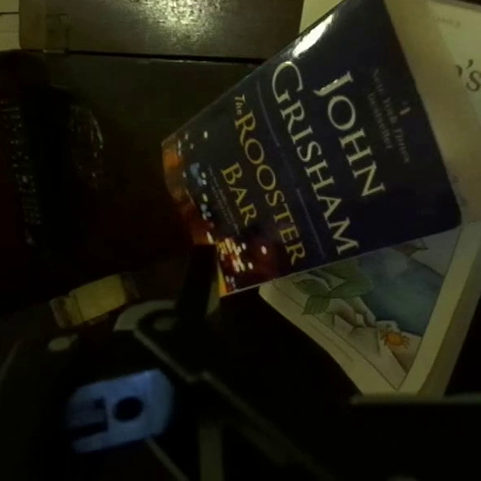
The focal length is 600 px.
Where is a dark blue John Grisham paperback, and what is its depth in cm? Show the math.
Position in the image: (305, 173)
Edge pixels: (264, 63), (338, 259)
Size in the image = sqrt((338 - 264)^2 + (259 - 63)^2) = 210 px
Physical size ≈ 10.1 cm
Distance = focal length * physical size / size in the image = 600 * 10.1 / 210 = 28.9 cm
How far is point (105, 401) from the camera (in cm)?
11.0
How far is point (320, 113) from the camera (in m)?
0.269
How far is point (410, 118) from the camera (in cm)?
23.5
